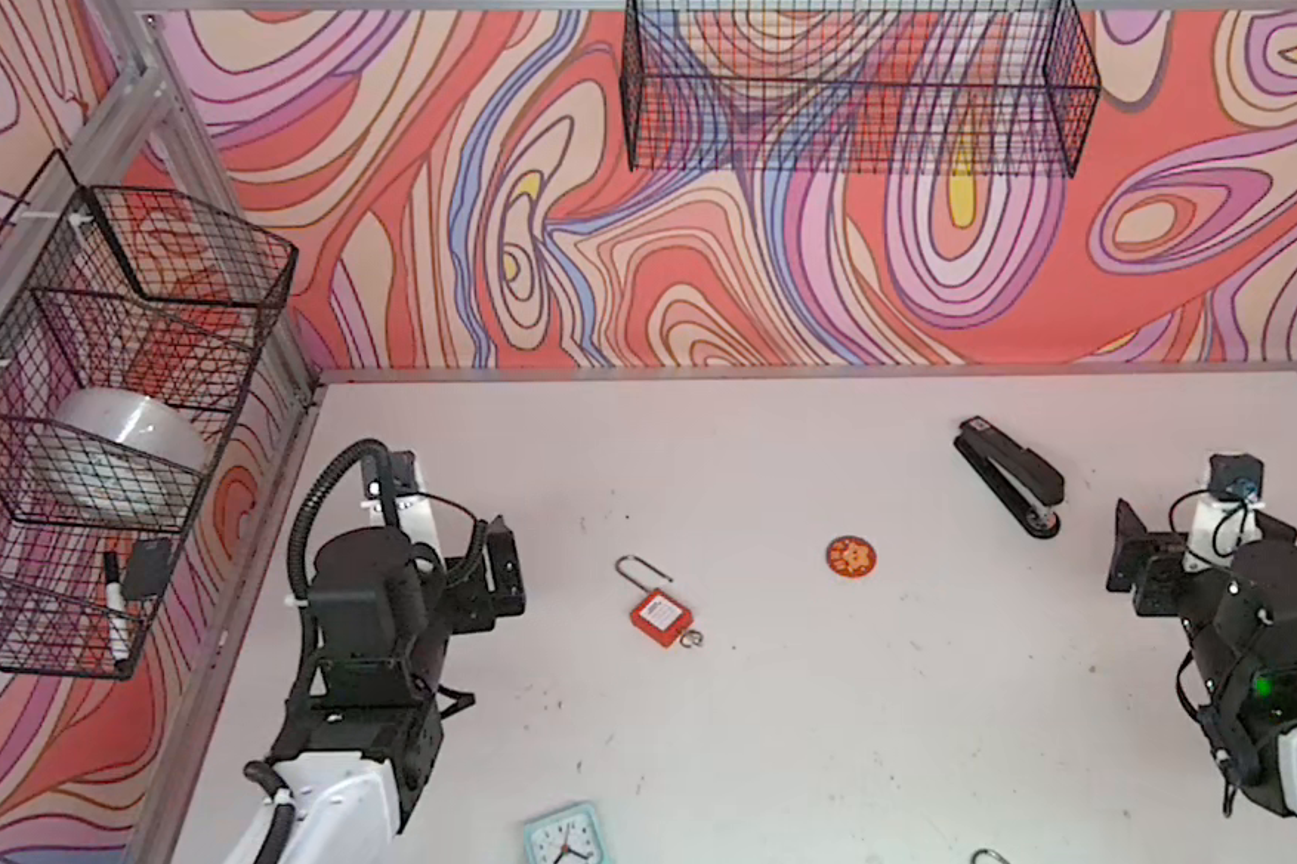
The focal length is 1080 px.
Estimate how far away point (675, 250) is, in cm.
116.2
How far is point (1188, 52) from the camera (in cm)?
101.1
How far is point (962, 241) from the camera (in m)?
1.167
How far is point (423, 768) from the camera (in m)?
0.640
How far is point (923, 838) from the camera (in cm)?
89.7
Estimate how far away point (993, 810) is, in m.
0.911
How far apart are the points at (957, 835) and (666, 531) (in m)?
0.412
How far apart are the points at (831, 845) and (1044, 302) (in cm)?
65.0
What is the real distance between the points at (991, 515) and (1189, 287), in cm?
35.7
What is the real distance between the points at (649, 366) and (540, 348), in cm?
12.7
